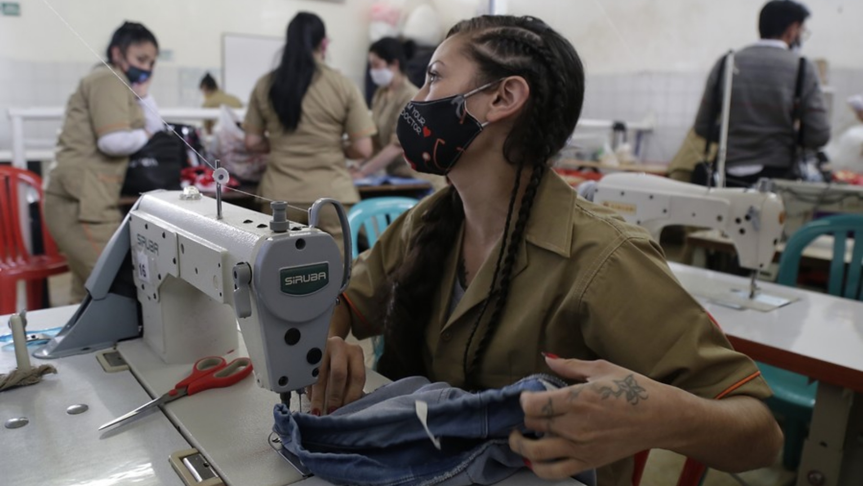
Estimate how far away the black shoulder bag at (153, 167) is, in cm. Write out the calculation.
Opposite edges: (160, 131), (160, 189)
Physical size across the view: about 26.8 cm
Apparent size = 189 - 131 = 58 px
Focal length: about 680 px
Depth = focal length * physical size / apparent size = 680 * 26.8 / 58 = 314.2 cm
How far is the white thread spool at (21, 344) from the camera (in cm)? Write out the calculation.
Opposite edges: (16, 313), (24, 370)
Physical size across the view: about 10.2 cm
Apparent size = sqrt((24 - 16)^2 + (370 - 313)^2) = 58 px
Depth = focal length * physical size / apparent size = 680 * 10.2 / 58 = 119.6 cm
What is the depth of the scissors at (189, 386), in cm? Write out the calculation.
Opposite edges: (99, 427), (250, 374)
Physical size across the view: about 27.3 cm
Apparent size = sqrt((250 - 99)^2 + (427 - 374)^2) = 160 px
Depth = focal length * physical size / apparent size = 680 * 27.3 / 160 = 116.0 cm
